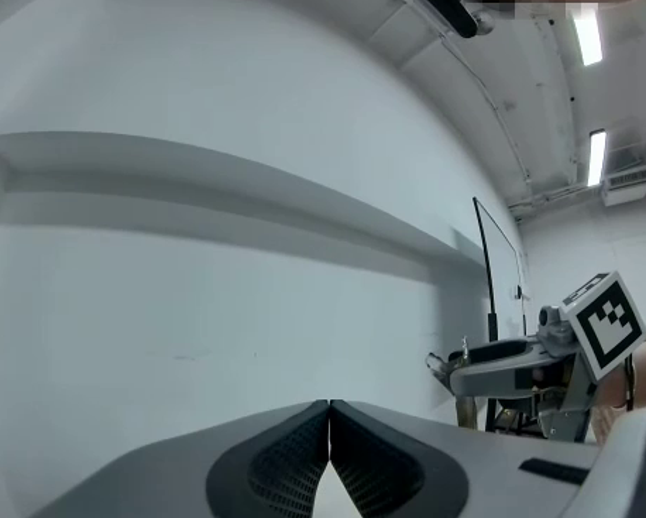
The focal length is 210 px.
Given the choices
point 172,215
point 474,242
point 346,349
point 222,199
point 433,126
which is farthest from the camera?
point 433,126

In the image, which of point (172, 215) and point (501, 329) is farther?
point (501, 329)

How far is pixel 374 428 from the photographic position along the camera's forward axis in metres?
0.067

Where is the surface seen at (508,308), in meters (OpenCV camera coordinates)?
(1.060, 0.247, 0.957)

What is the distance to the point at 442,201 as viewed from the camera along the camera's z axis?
3.368ft

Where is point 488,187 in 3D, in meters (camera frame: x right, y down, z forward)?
(2.066, -0.975, 2.266)

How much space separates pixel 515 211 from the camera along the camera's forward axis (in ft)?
10.912

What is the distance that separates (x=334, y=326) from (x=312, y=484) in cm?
58.0

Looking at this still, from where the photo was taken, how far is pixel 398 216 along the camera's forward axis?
0.713 m

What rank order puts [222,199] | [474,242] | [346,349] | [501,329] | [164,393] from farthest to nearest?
[474,242]
[501,329]
[346,349]
[222,199]
[164,393]

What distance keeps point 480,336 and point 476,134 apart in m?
2.243

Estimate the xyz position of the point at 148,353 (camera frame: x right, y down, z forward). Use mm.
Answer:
(-379, 191, 355)

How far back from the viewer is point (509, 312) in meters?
0.970

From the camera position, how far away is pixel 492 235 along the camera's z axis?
1.003 metres

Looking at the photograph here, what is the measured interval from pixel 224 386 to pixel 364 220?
0.647 m

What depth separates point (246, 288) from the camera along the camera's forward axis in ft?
1.704

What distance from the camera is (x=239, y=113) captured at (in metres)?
0.458

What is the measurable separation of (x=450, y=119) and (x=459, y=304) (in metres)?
1.990

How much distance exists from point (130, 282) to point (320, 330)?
50.8 centimetres

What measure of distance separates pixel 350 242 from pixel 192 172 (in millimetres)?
529

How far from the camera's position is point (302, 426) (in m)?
0.073

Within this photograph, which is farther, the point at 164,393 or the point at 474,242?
the point at 474,242
